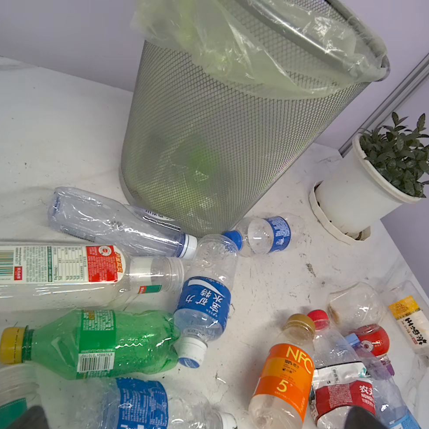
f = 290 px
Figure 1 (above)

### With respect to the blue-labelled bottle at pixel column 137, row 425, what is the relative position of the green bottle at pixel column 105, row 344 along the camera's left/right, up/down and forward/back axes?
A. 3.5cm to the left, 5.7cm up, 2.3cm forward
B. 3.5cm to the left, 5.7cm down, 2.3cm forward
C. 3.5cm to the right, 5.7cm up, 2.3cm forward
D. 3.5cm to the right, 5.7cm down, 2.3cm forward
A. 3.5cm to the left, 5.7cm up, 2.3cm forward

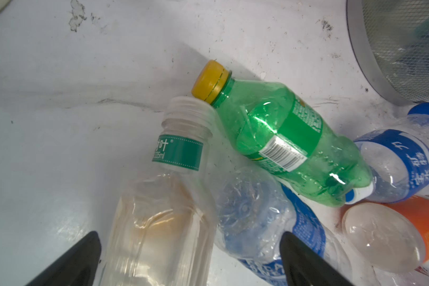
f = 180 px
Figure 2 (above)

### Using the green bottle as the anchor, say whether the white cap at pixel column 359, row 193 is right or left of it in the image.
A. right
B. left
A. right

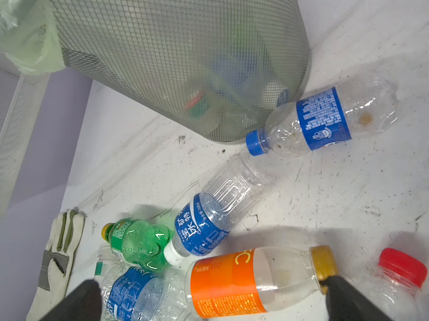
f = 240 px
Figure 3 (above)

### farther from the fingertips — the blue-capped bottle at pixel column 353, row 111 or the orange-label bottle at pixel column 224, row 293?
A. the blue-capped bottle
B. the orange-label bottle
A. the blue-capped bottle

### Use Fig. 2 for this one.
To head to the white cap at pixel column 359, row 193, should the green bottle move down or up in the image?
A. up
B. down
B. down

